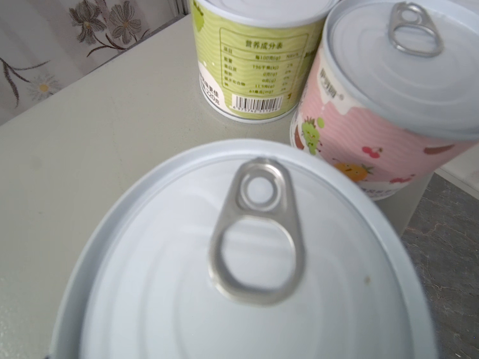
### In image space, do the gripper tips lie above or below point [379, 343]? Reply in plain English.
The gripper tips appear above point [379, 343] in the frame.

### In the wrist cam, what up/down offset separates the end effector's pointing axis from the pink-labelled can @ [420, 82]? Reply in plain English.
Roughly 7.5 centimetres up.

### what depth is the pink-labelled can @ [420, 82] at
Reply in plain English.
7.9 centimetres.

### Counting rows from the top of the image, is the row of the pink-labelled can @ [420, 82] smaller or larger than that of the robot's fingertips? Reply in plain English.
The row number is smaller for the pink-labelled can @ [420, 82].

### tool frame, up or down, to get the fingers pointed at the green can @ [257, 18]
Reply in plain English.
You'd move up.

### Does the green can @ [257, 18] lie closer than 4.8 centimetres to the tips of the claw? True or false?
False.

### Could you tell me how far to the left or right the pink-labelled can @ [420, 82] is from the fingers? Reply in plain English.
It's 6.5 centimetres to the right.

